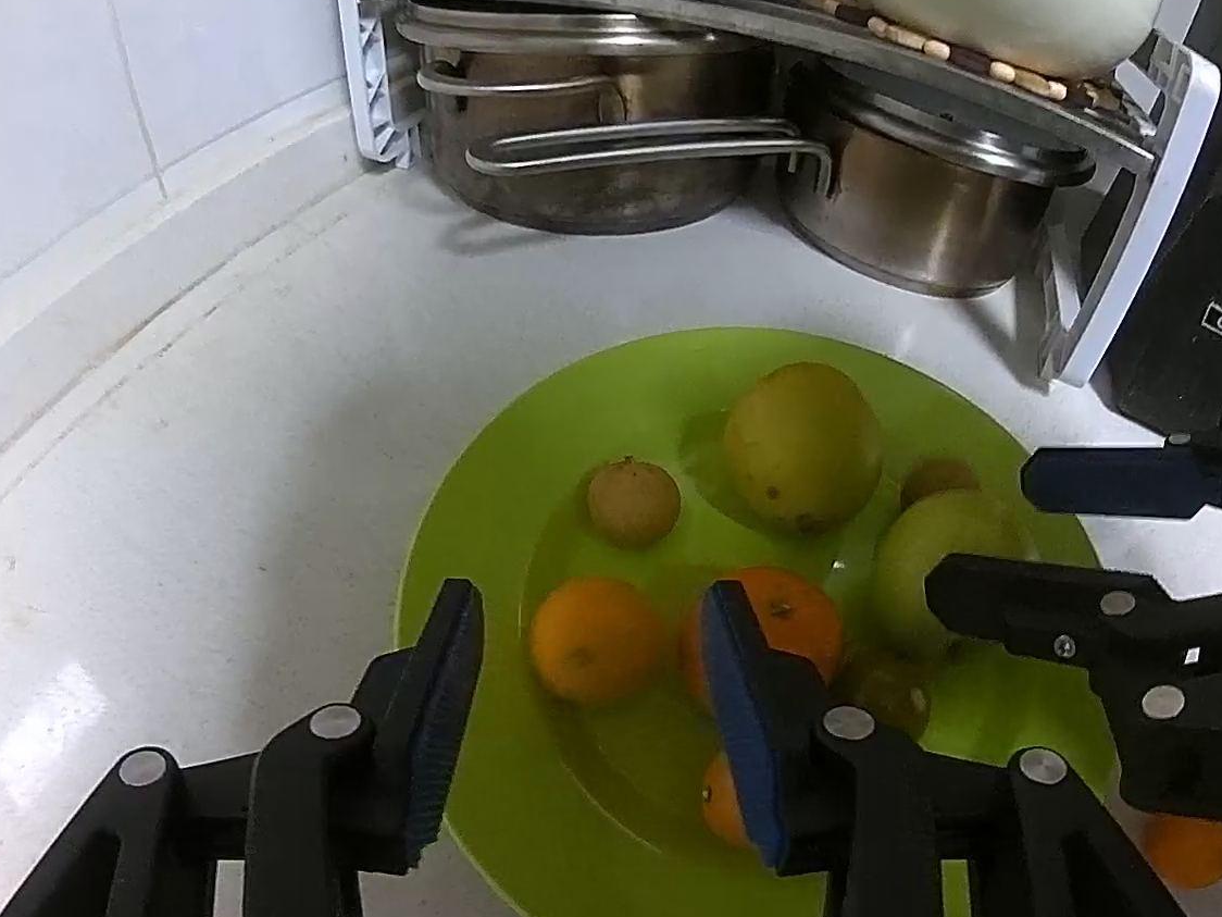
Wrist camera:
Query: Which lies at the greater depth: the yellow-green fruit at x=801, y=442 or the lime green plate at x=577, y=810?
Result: The yellow-green fruit.
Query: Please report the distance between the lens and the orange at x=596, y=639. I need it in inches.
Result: 6.0 in.
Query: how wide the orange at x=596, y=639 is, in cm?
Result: 3.3 cm.
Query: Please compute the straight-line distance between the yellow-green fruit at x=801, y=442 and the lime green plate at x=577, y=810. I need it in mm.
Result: 114 mm.
